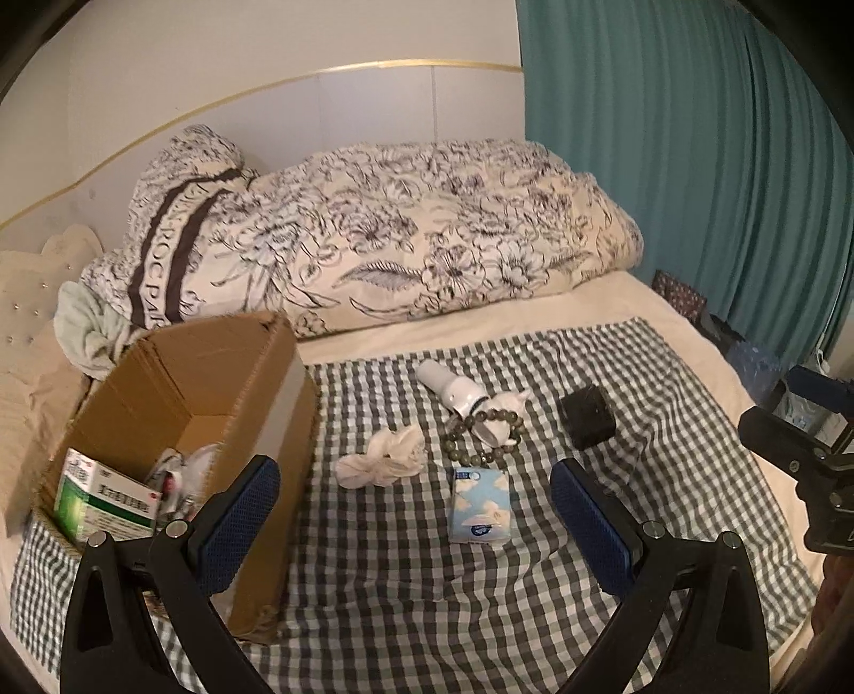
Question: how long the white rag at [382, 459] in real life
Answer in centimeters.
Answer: About 9.2 centimeters

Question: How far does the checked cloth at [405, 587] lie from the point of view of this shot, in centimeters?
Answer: About 22.5 centimeters

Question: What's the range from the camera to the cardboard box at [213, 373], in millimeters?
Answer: About 346 millimeters

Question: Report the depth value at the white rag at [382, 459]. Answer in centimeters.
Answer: About 30.2 centimeters

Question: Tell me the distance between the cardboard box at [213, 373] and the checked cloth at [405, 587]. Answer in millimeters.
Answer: About 314 millimeters

